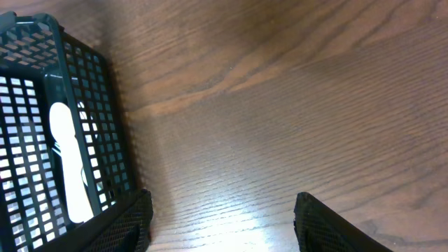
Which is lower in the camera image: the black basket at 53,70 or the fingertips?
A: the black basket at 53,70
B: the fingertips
B: the fingertips
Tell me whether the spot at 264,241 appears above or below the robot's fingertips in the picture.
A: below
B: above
A: below
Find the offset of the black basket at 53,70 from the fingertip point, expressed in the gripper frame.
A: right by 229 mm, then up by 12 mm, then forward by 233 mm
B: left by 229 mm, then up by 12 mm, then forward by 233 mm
B: left by 229 mm, then up by 12 mm, then forward by 233 mm
